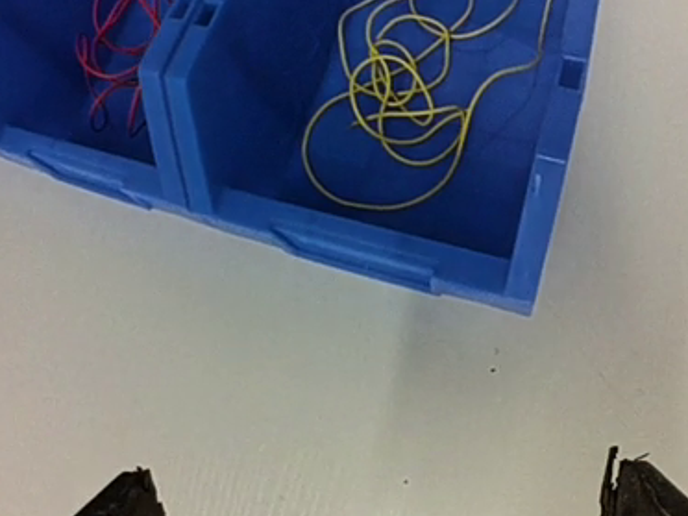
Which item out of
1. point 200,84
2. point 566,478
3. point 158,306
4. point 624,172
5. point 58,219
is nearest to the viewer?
point 200,84

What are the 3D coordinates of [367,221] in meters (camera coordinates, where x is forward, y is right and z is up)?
(0.310, 0.011, 0.018)

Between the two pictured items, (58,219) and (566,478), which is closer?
(566,478)

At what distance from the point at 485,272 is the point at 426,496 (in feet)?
0.36

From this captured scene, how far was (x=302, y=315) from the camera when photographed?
30.9 centimetres

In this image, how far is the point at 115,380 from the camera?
1.062 ft

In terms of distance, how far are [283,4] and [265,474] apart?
0.725 feet

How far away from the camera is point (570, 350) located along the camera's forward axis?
0.902 ft

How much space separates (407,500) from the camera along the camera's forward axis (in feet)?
0.90

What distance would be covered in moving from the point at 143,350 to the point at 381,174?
0.15m

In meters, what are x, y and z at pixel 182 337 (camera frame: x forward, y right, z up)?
(0.320, -0.083, -0.042)

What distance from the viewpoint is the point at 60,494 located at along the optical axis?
31.4cm

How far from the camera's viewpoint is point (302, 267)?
0.32 metres

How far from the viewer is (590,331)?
275 mm

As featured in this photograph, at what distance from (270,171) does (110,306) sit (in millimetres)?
119

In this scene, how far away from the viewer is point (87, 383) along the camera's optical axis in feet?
1.07

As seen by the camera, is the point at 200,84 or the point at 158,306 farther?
the point at 158,306

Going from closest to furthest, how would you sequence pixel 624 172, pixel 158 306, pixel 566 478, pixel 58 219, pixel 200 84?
pixel 200 84 → pixel 566 478 → pixel 624 172 → pixel 158 306 → pixel 58 219

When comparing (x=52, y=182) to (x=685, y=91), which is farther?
(x=52, y=182)

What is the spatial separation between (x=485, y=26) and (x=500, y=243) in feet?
0.38

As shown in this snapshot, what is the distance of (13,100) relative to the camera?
32.1cm

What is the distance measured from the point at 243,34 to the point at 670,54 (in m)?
0.22

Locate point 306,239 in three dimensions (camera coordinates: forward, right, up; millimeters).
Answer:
(264, -16, 8)
